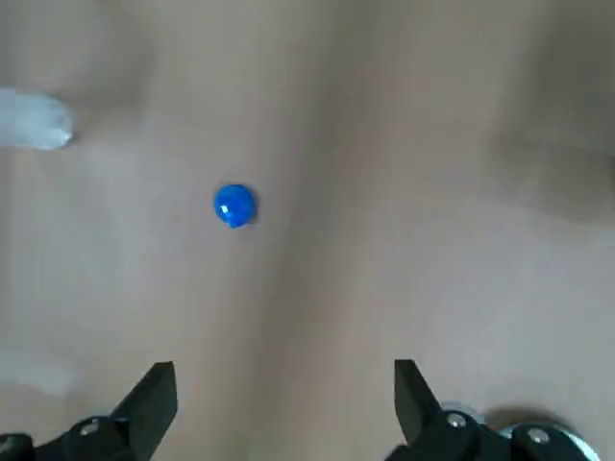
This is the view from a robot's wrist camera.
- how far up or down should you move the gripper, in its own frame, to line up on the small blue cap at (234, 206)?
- 4.6 centimetres up
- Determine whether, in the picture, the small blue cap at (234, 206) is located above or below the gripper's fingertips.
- Above
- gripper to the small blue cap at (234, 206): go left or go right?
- Left
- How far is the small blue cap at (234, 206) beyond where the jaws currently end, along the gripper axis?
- About 41.8 centimetres
